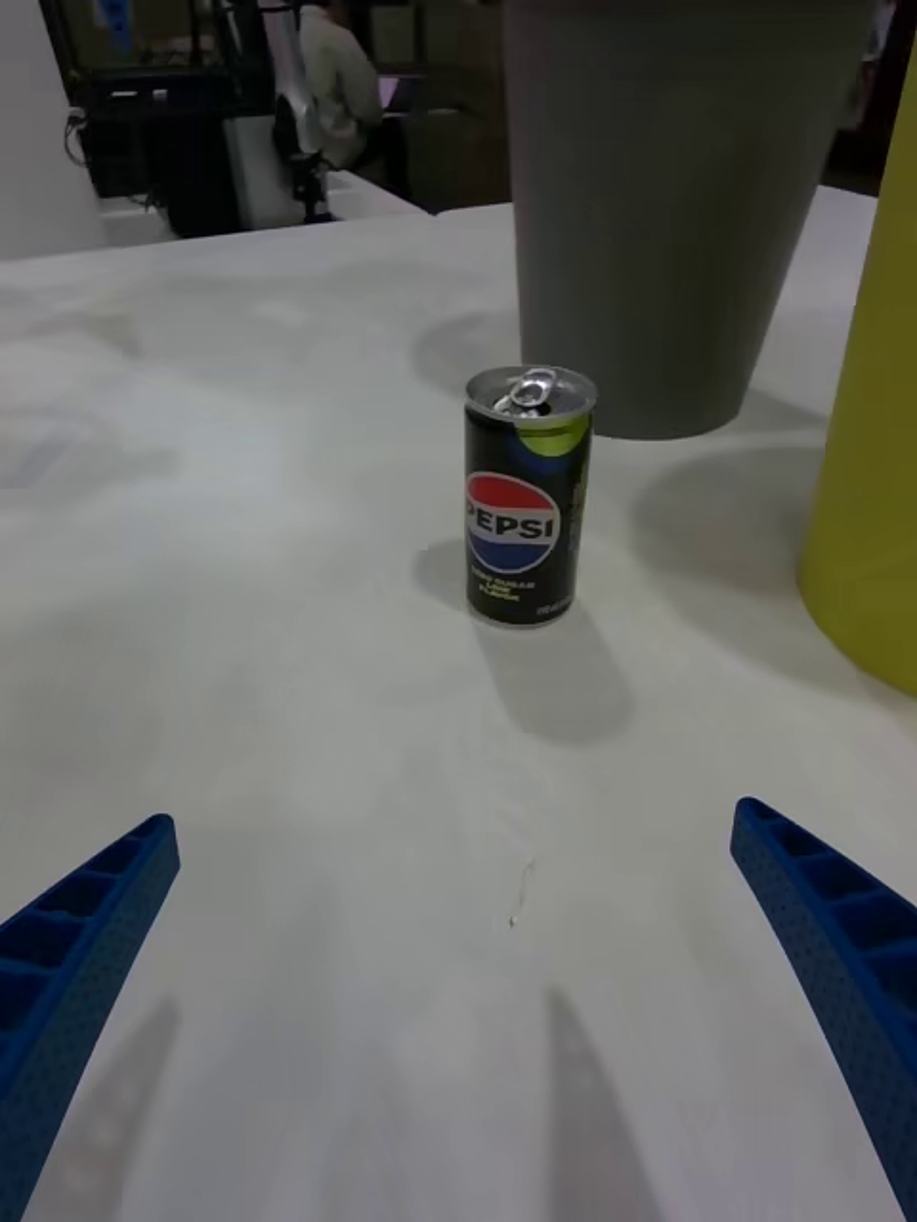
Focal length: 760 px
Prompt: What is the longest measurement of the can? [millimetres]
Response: 109

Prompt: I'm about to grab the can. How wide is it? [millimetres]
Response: 47

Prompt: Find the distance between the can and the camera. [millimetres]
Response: 283

